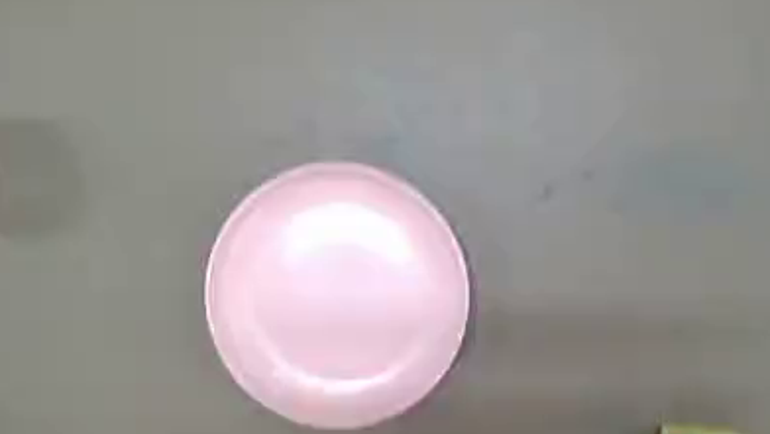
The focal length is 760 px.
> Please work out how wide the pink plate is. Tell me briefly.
Probably around 19.9 cm.
